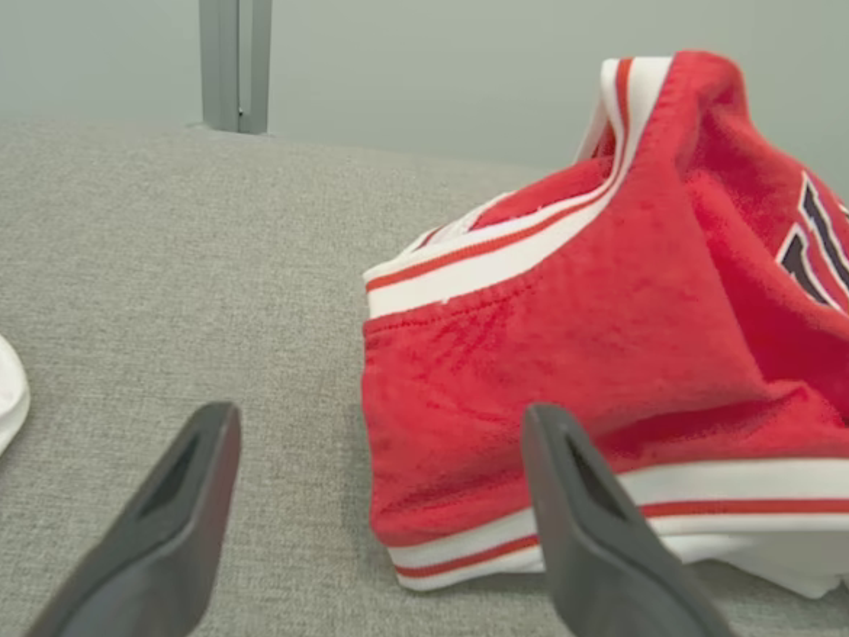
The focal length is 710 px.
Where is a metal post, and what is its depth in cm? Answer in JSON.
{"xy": [224, 5], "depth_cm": 60.8}
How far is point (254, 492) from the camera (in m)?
0.192
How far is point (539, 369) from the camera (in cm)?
15.0
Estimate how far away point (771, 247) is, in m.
0.172
